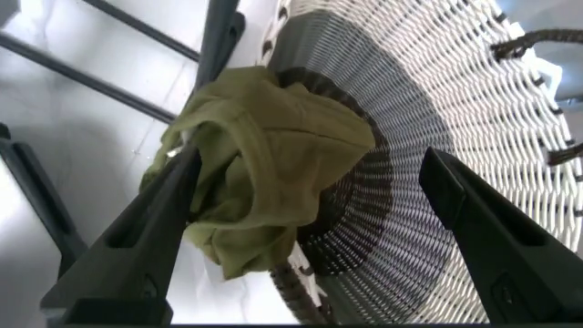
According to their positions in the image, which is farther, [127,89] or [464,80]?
[127,89]

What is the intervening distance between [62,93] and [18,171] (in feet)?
0.522

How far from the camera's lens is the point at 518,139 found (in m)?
0.369

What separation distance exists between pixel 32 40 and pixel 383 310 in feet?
2.539

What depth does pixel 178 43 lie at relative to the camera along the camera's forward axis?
0.607m

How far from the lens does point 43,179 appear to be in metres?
0.531

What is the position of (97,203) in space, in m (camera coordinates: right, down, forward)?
(-0.368, 0.080, 0.560)

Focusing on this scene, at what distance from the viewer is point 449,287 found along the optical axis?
42.9cm

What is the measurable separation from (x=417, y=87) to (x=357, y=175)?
0.877 ft

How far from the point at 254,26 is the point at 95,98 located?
14.22 inches

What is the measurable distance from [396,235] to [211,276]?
39.2 centimetres

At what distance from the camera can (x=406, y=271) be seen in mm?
505

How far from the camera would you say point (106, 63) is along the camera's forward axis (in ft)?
1.849

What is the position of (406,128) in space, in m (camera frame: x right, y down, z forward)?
(0.208, -0.061, 0.525)

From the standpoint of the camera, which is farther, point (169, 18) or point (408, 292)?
point (169, 18)

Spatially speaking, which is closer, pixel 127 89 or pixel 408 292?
pixel 408 292

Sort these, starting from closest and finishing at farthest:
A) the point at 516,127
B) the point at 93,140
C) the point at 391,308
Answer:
the point at 516,127
the point at 391,308
the point at 93,140

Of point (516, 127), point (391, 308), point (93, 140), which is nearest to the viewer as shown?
point (516, 127)

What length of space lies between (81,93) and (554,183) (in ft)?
2.453

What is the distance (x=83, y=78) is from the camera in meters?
0.549

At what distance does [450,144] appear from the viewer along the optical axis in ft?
1.527

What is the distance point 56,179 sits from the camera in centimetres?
53.7

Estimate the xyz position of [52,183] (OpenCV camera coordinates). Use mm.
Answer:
(-437, 40, 535)
